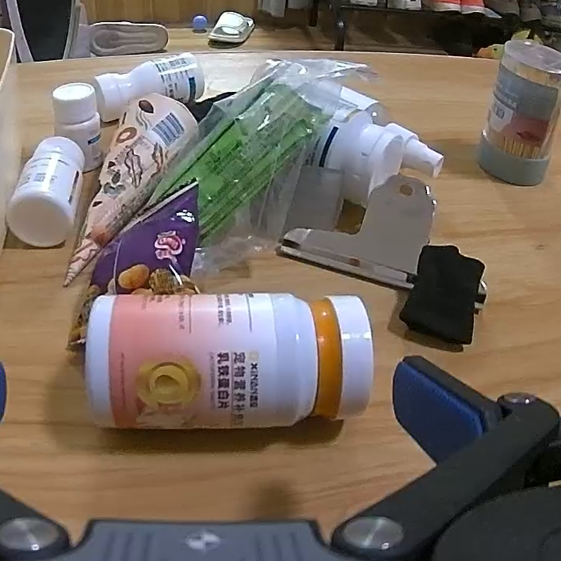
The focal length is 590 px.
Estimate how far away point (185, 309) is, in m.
0.191
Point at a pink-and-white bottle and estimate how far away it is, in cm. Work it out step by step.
Location: (224, 361)
Endpoints: (82, 363), (372, 359)
Apparent size = sqrt((372 - 82)^2 + (363 - 359)^2) = 290 px
Actual size ≈ 9.3 cm
Distance = focal length * actual size / apparent size = 590 * 9.3 / 290 = 18.9 cm
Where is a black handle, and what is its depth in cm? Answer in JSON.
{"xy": [443, 296], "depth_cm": 24.0}
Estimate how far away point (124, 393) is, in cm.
18.0
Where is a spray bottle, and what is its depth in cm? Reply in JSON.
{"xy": [375, 151], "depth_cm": 28.1}
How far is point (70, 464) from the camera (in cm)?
19.4
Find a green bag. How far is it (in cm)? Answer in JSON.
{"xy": [248, 143], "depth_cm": 26.5}
